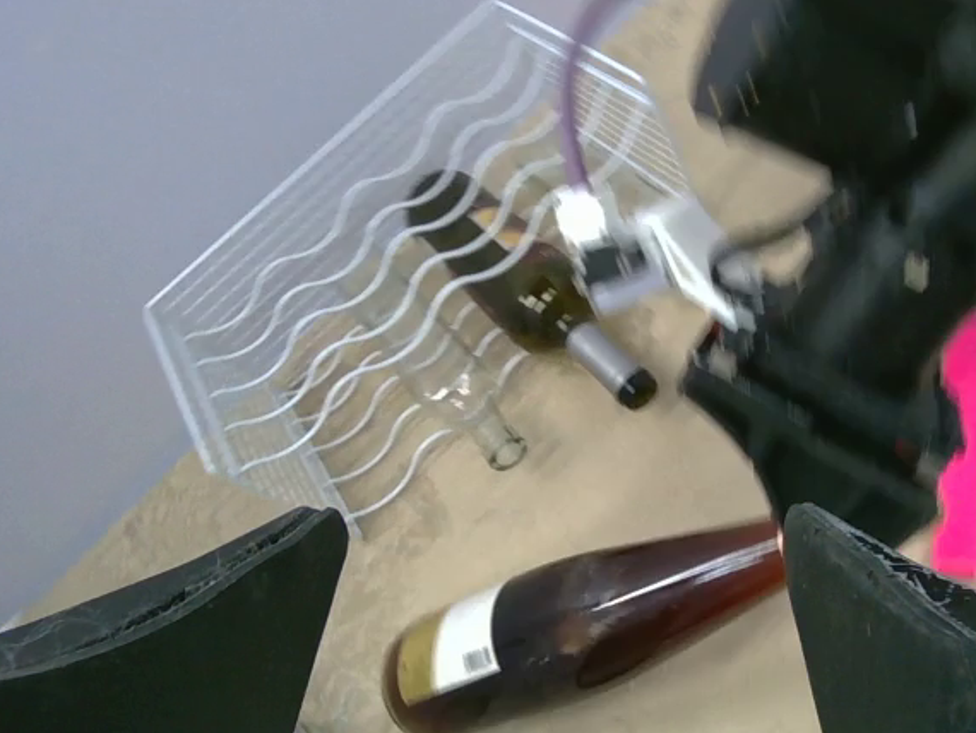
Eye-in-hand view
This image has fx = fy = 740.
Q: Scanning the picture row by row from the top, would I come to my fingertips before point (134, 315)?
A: no
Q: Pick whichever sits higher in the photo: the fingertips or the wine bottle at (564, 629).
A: the fingertips
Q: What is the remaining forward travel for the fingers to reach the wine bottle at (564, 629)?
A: ~7.3 centimeters
